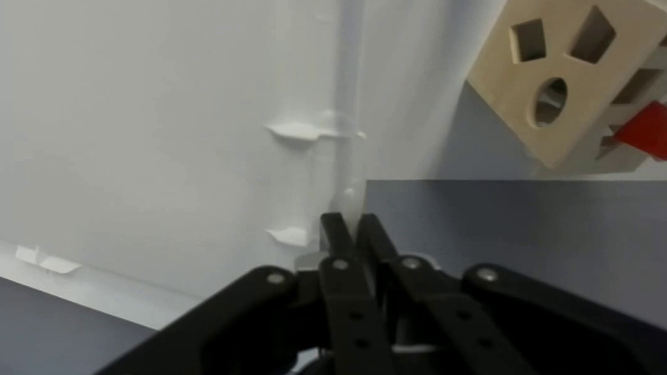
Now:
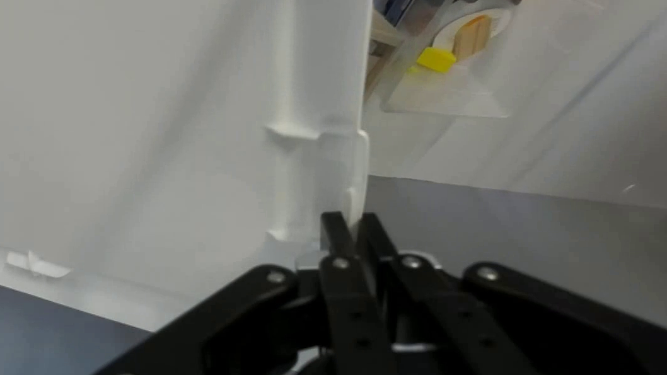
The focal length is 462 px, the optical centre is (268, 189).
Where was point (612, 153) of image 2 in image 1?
out of view
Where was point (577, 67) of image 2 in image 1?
out of view
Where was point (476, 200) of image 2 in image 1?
out of view
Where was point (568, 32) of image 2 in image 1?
out of view
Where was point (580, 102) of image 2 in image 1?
out of view
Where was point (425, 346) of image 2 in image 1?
on the gripper
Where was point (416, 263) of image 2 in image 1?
on the gripper
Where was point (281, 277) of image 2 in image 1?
on the gripper
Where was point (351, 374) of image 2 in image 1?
on the gripper
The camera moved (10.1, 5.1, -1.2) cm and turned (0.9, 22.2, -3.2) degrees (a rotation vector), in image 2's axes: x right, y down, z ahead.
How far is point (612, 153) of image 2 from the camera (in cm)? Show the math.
Match in image 1: out of view, so can't triangulate
Depth by eye ≈ 146.9 cm
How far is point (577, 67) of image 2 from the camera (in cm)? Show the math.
Match in image 1: out of view, so can't triangulate
Depth by eye ≈ 96.9 cm
